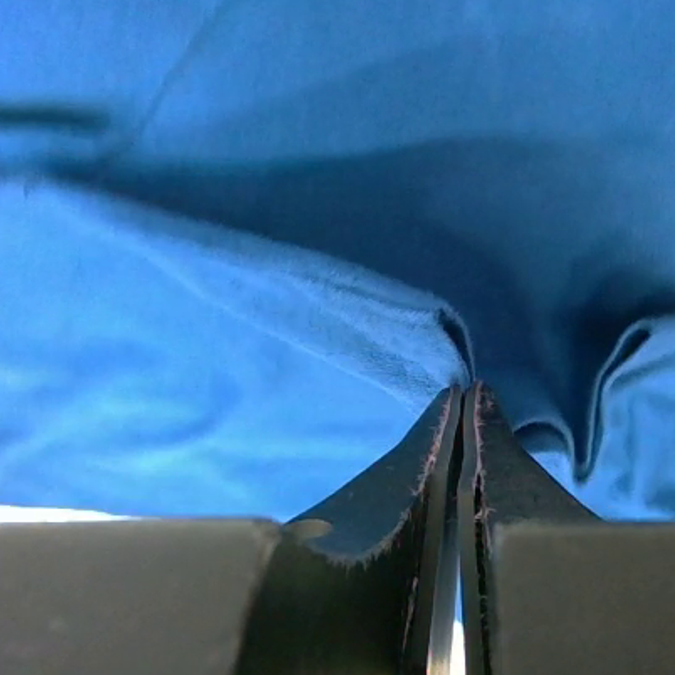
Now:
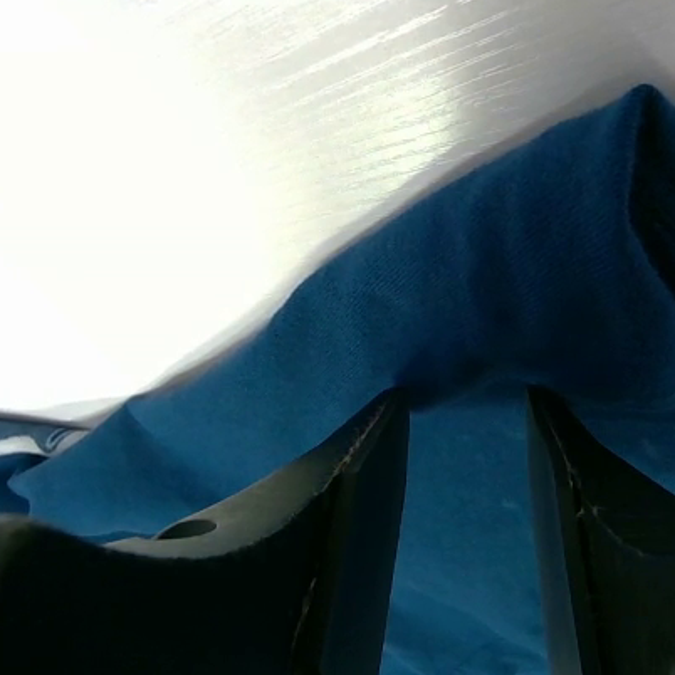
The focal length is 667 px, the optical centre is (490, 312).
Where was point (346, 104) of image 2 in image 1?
out of view
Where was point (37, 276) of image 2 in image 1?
out of view
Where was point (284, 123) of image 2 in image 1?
out of view
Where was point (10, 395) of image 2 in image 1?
out of view
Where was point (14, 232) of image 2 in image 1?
out of view
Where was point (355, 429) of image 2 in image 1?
on the gripper
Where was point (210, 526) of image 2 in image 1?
on the gripper
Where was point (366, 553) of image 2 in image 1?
on the gripper
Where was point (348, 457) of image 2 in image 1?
on the gripper
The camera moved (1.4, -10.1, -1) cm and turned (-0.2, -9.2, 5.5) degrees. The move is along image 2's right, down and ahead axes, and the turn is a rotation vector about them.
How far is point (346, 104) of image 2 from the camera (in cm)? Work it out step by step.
Match in image 1: out of view, so can't triangulate
Depth ≈ 11.1 cm
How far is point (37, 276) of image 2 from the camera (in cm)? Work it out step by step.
Match in image 1: out of view, so can't triangulate
Depth ≈ 17.1 cm
